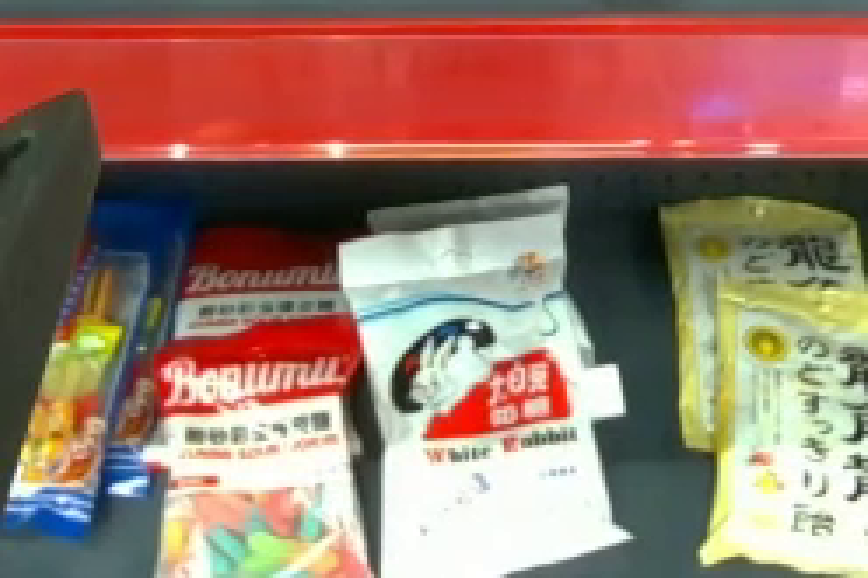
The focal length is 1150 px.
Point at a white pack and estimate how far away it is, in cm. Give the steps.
Pixel: (498, 499)
Edge pixels: (436, 230), (508, 573)
Span in the image = √((508 − 436)² + (573 − 230)²) = 350 px
Actual span ≈ 21.0 cm
Distance = focal length × actual span / span in the image = 1150 × 21.0 / 350 = 69.0 cm
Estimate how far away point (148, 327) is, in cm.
74.5
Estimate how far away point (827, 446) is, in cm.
67.6
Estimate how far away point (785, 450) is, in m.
0.673
